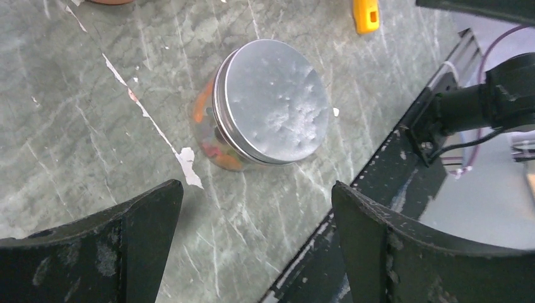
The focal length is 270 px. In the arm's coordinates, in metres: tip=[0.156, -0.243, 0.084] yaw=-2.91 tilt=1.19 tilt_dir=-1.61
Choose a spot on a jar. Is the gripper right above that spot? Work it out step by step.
Jar: at (260, 115)
Going straight down, the gripper lands at: (205, 193)
Gap right in the image: about 0.004 m
Gap up in the image: about 0.042 m
Image right, in the arm's axes = (cos(yaw), sin(yaw)) = (cos(-2.91), sin(-2.91)) = (-0.973, -0.230)
Image up, in the arm's axes = (-sin(yaw), cos(yaw)) = (0.230, -0.973)
Move = gap right * image right + gap up * image up = 0.004 * (-0.973, -0.230) + 0.042 * (0.230, -0.973) = (0.006, -0.042) m
New position = tip + move = (0.156, -0.243) + (0.006, -0.042) = (0.162, -0.285) m
Distance to move = sqrt(0.006^2 + (-0.042)^2) = 0.042 m
Lined up (within 0.02 m)? 0.042 >= 0.02, so no
